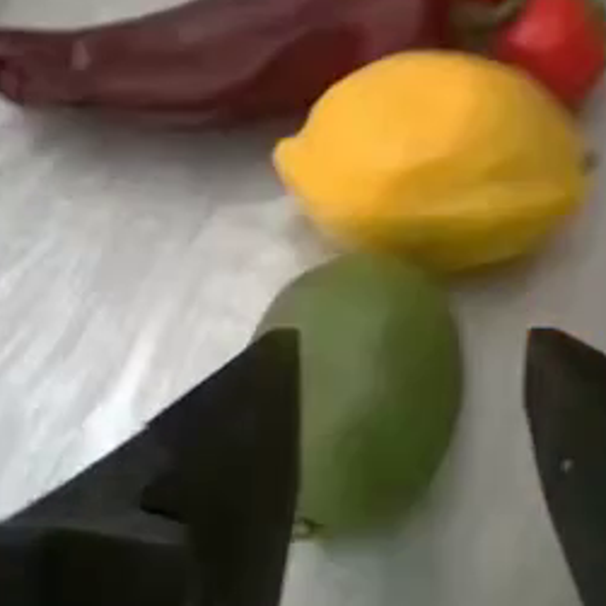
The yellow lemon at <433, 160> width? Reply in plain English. The real-world width of the yellow lemon at <433, 160> is close to 5.7 cm.
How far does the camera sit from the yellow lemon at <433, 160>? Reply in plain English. The depth of the yellow lemon at <433, 160> is 16.7 cm.
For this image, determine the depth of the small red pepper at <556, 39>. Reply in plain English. The camera sees the small red pepper at <556, 39> at a depth of 19.5 cm.
